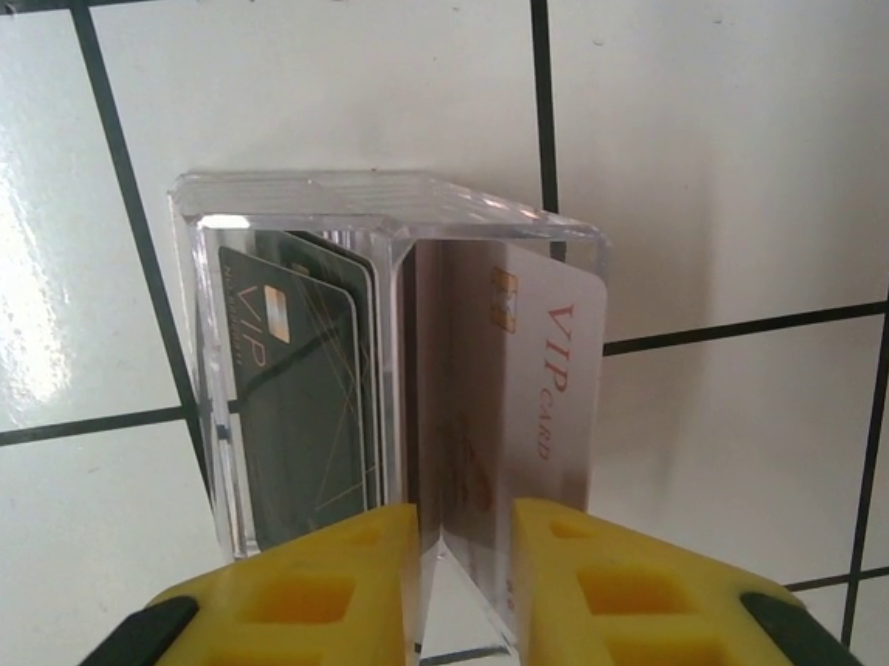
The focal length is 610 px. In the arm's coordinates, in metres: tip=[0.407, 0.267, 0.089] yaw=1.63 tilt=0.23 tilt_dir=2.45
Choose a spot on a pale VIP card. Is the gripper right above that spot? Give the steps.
Pale VIP card: at (538, 378)
Spot straight below the gripper: (426, 389)
Error right in the image: about 0.017 m
Error up in the image: about 0.016 m
Image right, in the arm's axes = (cos(yaw), sin(yaw)) = (cos(1.63), sin(1.63)) = (-0.059, 0.998)
Image up, in the arm's axes = (-sin(yaw), cos(yaw)) = (-0.998, -0.059)
Move = error right * image right + error up * image up = 0.017 * (-0.059, 0.998) + 0.016 * (-0.998, -0.059) = (-0.017, 0.016) m
New position = tip + move = (0.407, 0.267) + (-0.017, 0.016) = (0.390, 0.283) m
Distance to move = sqrt((-0.017)^2 + 0.016^2) = 0.023 m
Lined up (within 0.02 m)? 0.023 >= 0.02, so no
